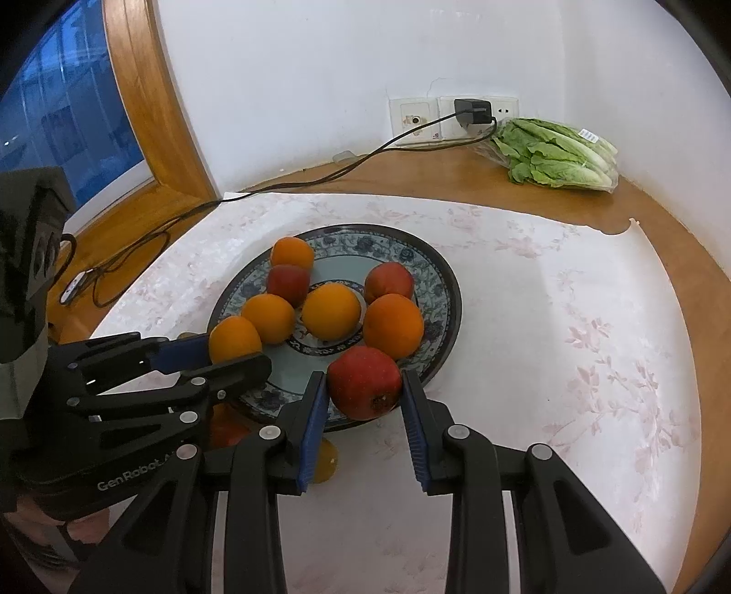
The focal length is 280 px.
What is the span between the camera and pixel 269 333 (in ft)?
0.543

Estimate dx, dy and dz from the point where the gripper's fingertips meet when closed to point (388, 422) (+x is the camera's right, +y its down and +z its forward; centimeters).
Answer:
(1.1, 2.6, 1.3)

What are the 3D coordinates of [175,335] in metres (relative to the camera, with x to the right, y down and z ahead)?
(-0.172, 0.026, 0.210)

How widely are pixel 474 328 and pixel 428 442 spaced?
0.113m

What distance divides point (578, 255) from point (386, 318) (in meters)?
0.200

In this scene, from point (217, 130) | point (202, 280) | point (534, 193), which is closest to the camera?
point (202, 280)

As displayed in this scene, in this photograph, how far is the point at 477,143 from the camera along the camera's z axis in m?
0.333

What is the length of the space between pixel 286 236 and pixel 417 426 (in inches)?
9.84

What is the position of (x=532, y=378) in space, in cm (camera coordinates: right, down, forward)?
(9.7, 4.2, 14.0)

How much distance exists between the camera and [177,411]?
0.279ft

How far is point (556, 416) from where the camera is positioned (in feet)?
0.397

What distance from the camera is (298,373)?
16.5 cm

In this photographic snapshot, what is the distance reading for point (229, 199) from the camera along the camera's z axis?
1.301 feet

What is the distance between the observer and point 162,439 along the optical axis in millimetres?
63

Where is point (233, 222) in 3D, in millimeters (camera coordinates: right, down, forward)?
(-178, -113, 336)

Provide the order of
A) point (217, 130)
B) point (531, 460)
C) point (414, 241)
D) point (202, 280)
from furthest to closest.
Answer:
point (217, 130) → point (202, 280) → point (414, 241) → point (531, 460)

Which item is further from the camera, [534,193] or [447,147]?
[447,147]

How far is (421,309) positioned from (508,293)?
6.8 cm

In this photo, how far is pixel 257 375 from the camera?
0.138 m

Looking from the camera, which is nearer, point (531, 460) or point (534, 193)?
point (531, 460)

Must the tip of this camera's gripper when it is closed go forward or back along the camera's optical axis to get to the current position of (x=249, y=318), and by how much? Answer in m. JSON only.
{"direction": "forward", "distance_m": 0.035}

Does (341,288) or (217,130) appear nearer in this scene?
(341,288)

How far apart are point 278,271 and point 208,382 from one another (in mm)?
101

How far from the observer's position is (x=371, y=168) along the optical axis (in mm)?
390

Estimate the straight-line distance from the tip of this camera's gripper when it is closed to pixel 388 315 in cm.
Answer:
3.7

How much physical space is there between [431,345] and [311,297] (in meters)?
0.076

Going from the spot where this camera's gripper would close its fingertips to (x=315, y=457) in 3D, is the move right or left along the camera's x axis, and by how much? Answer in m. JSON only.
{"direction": "left", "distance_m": 0.018}
